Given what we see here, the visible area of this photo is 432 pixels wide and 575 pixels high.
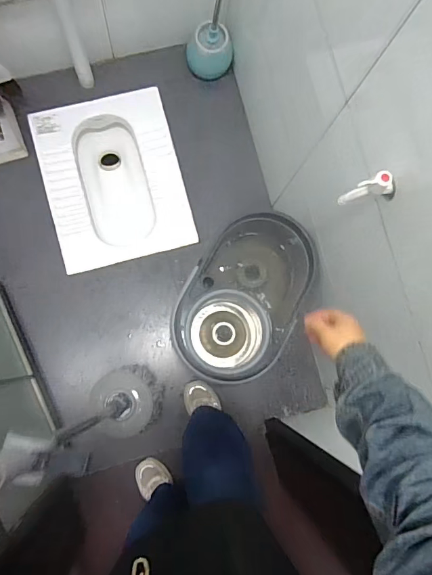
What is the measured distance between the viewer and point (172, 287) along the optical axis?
52.80 inches

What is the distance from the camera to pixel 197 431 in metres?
1.03

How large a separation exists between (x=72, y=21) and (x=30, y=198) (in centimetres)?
51.5

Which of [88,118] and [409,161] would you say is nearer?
[409,161]

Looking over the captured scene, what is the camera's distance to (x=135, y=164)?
1.49m

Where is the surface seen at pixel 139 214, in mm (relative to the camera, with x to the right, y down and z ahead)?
(-259, -236, 1395)

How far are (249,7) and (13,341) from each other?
1211 mm

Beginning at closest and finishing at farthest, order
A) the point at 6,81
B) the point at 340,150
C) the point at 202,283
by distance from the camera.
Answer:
the point at 340,150
the point at 202,283
the point at 6,81

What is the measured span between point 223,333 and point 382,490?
729mm

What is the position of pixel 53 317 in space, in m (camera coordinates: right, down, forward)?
(-0.515, 0.101, 1.278)

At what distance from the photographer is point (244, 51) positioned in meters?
1.39

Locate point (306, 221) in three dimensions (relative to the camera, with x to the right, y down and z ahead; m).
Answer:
(0.229, -0.164, 1.096)

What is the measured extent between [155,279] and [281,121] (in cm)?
64.8

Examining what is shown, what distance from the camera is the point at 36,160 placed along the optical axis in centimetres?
135.5

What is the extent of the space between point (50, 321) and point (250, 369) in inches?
26.04

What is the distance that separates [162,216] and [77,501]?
0.94 m

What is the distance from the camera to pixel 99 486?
3.853 ft

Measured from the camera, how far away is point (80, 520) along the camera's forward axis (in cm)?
116.9

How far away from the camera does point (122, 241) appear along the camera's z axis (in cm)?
135.5

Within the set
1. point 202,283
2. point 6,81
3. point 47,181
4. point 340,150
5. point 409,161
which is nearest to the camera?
point 409,161

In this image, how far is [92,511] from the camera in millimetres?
1147

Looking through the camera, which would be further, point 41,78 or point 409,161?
point 41,78
